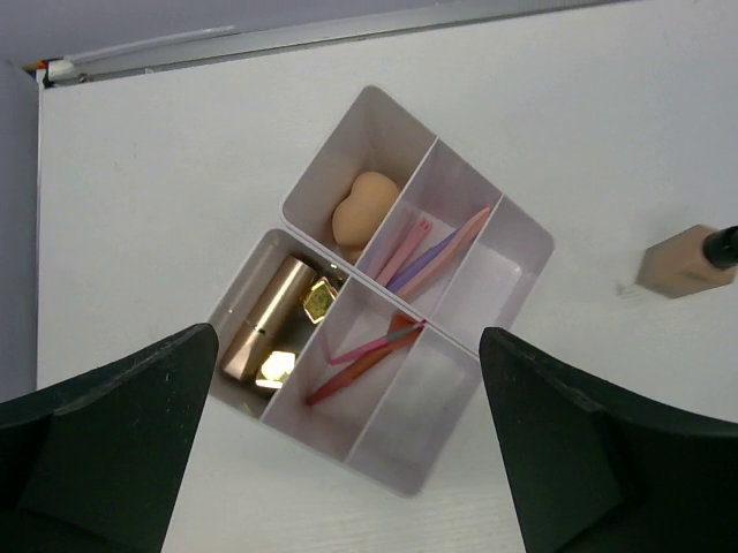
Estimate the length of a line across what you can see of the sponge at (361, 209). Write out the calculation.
Real size ≈ 5.5 cm
Edges: (339, 243), (384, 175)
Size in pixels = √((384 - 339)² + (243 - 175)²) = 82 px
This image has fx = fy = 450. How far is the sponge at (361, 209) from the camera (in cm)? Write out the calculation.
Depth = focal length × real size / size in pixels = 450 × 5.5 / 82 = 30.2 cm
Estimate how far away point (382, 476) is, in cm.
28.1
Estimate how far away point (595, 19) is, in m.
0.40
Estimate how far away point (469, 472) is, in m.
0.33
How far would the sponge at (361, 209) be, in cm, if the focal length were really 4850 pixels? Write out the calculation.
Depth = focal length × real size / size in pixels = 4850 × 5.5 / 82 = 325.3 cm
